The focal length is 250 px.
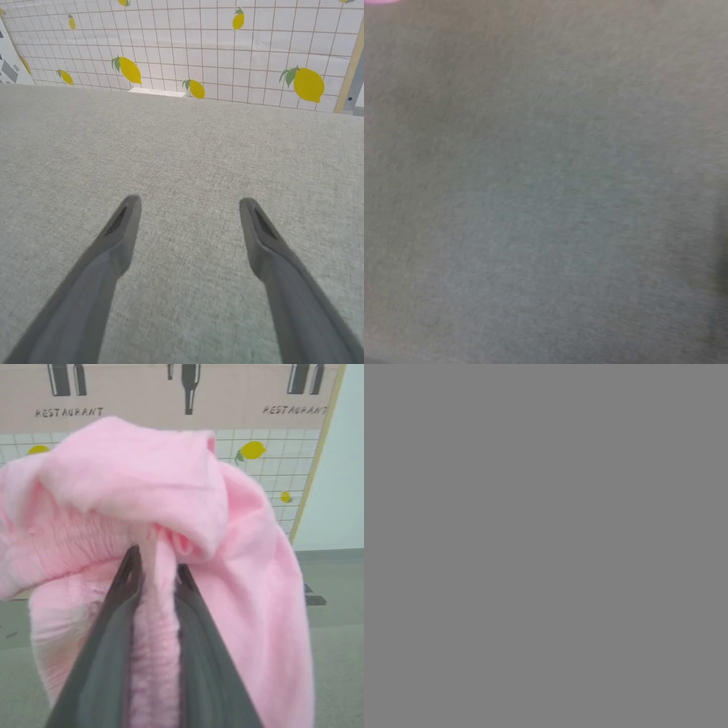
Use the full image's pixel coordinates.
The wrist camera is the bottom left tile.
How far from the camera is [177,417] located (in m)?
0.588

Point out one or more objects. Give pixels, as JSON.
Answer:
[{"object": "garment", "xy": [134, 480]}]

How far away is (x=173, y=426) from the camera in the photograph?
57.6cm

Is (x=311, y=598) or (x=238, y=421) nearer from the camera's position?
(x=238, y=421)

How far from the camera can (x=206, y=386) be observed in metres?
0.565

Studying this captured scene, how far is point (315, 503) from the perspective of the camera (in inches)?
38.12

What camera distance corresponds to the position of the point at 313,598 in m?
0.916

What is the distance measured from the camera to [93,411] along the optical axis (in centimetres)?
54.7

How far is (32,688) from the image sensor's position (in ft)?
0.986

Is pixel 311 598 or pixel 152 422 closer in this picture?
pixel 152 422

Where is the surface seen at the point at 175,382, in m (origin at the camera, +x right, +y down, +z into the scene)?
(-0.014, -0.369, 0.549)

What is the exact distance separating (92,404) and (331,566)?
105.1cm

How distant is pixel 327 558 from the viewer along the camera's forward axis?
1.110 m

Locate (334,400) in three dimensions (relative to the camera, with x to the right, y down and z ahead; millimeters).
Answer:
(361, -347, 625)

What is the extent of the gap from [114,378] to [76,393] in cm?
9.1

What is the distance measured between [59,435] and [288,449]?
57.1 cm

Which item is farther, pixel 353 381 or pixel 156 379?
pixel 353 381

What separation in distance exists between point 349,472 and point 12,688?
1103mm
